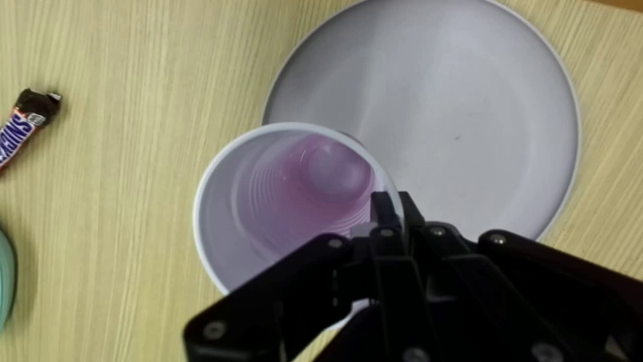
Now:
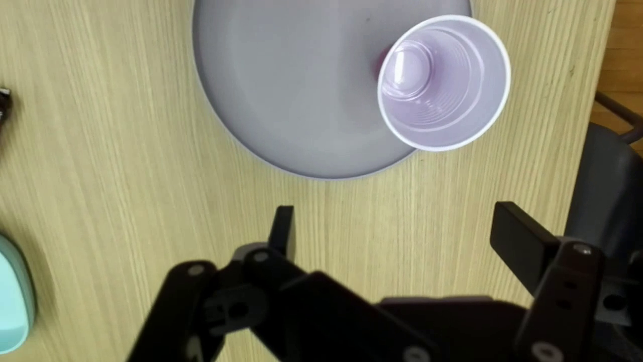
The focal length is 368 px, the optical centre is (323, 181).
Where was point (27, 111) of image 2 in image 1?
[71, 122]
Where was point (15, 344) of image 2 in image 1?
out of view
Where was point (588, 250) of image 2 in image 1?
on the gripper
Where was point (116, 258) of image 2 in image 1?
[110, 290]
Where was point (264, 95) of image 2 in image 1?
hidden
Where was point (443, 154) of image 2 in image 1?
hidden
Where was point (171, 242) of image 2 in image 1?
[171, 292]
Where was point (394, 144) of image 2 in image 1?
hidden
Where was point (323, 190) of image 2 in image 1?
hidden
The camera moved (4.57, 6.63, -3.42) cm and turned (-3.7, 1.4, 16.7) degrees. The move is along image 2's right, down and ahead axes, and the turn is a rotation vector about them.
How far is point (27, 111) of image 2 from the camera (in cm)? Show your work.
Match in image 1: (71, 122)
Lens distortion: small
Without the rotation = (71, 122) rotated by (3.7, -1.4, -16.7) degrees = (46, 175)
Disparity in y = 175 - 111 = 64 px
Pixels from centre = 175 - 181 = -6 px
Depth = (focal length × move down - pixels from centre × move ahead) / disparity = (368 × 6.63 - (-6) × (-3.42)) / 64 = (2439.84 - 20.52) / 64 = 2419.32 / 64 = 37.8 cm
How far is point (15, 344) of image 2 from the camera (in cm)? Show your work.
Match in image 1: out of view, so can't triangulate
Depth by eye ≈ 47.1 cm
